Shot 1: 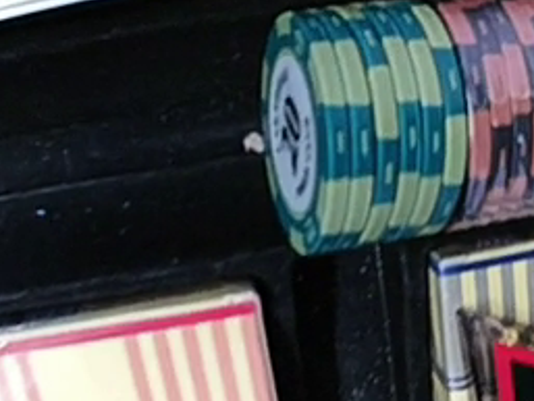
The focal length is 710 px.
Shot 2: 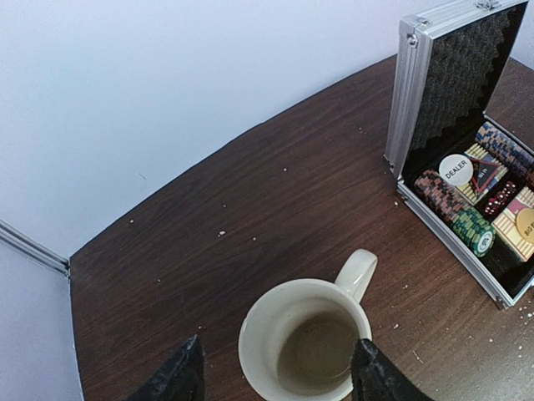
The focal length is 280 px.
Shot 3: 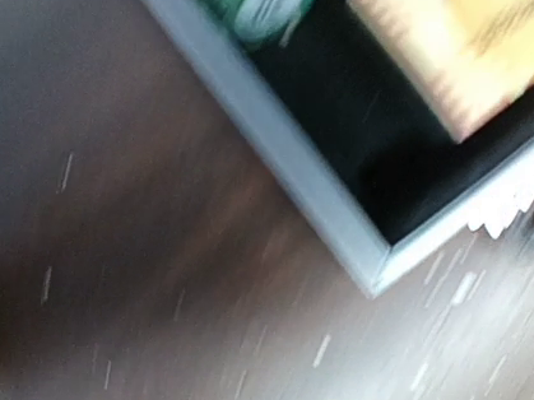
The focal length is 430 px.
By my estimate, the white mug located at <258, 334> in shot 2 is 19.9 centimetres from the camera.
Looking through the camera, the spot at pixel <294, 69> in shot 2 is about 48.3 centimetres away.
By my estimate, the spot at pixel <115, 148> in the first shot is 13.2 centimetres from the camera.
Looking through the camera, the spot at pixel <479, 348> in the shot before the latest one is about 22.6 centimetres away.
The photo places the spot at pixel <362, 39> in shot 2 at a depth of 48.5 centimetres.
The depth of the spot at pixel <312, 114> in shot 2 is 49.2 centimetres.
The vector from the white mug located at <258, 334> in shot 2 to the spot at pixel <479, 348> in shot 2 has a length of 24.5 centimetres.
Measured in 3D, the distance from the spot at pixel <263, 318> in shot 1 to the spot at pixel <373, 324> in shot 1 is 2.8 centimetres.
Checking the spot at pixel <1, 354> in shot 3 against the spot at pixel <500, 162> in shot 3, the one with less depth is the spot at pixel <500, 162> in shot 3.
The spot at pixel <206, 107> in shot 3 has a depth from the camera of 16.4 centimetres.
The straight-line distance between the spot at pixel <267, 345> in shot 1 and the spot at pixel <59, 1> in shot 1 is 7.0 centimetres.
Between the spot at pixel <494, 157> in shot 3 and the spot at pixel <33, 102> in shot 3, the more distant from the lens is the spot at pixel <33, 102> in shot 3.
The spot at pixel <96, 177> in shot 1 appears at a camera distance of 13.3 centimetres.
